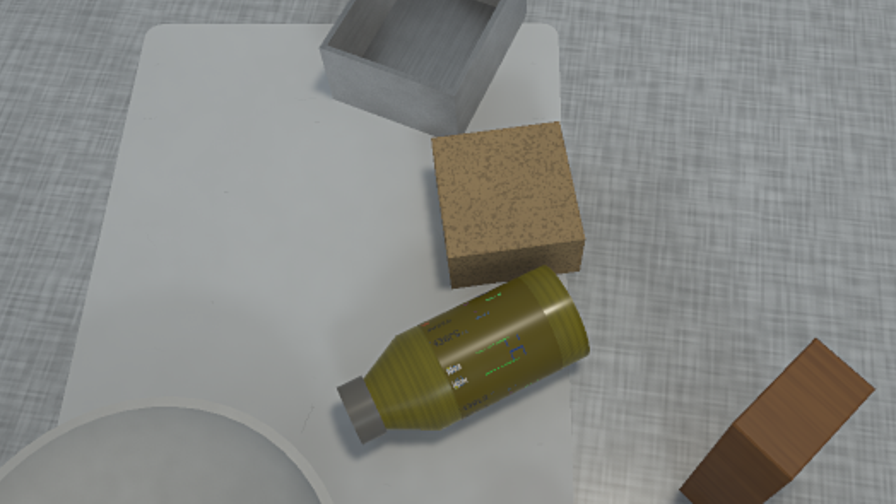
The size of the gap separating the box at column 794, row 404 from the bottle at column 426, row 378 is 73 mm.
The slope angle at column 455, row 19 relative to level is 0 deg.
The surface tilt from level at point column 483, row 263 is 90 deg.
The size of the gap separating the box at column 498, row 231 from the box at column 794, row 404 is 113 mm.
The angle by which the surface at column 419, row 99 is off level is 90 deg.
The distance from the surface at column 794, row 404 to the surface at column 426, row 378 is 164 mm.
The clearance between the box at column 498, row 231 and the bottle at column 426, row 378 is 7 mm.
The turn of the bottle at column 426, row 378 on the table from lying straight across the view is 26 deg.
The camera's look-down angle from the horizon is 65 deg.
